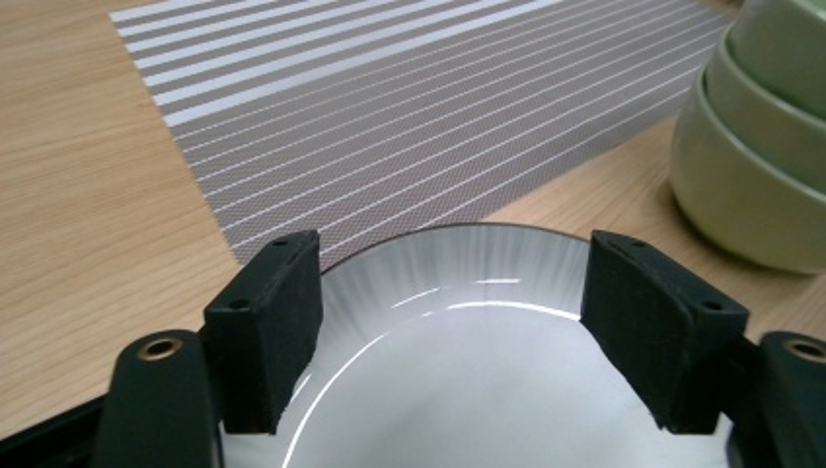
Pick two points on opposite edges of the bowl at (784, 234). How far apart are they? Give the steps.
True size ≈ 5.1 cm
Edges: (704, 232), (770, 165)
Apparent size = √((770 - 704)² + (232 - 165)²) = 94 px
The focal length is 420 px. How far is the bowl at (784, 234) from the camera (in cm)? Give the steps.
Distance = focal length · true size / apparent size = 420 · 5.1 / 94 = 22.8 cm
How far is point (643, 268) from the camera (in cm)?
8.2
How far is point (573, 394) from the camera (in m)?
0.18
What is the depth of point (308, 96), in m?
0.33
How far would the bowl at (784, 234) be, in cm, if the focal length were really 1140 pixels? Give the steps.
Distance = focal length · true size / apparent size = 1140 · 5.1 / 94 = 61.9 cm
